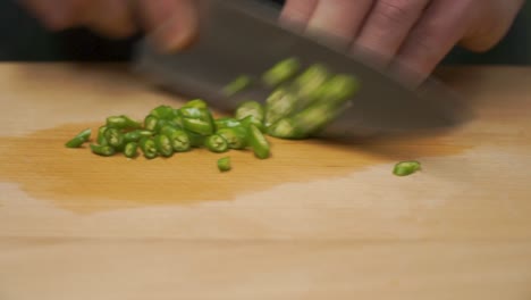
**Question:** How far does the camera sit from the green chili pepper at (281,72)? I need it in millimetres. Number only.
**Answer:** 449

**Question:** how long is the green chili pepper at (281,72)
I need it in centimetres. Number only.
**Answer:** 1.7

